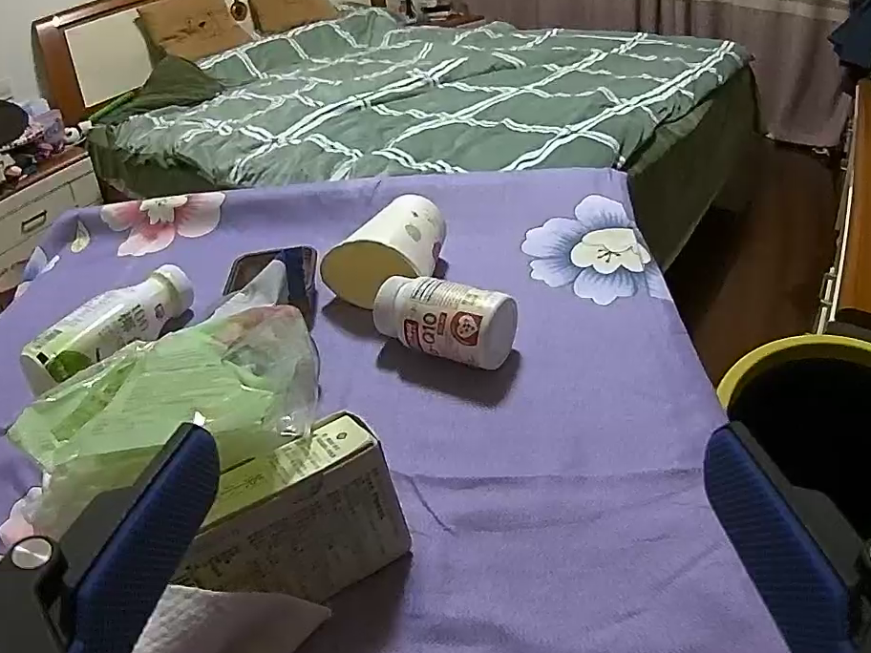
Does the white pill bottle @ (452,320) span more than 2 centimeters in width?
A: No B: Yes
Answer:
B
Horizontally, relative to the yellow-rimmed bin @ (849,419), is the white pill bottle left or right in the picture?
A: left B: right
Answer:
A
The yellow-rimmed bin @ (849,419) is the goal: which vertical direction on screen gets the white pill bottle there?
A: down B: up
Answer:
A
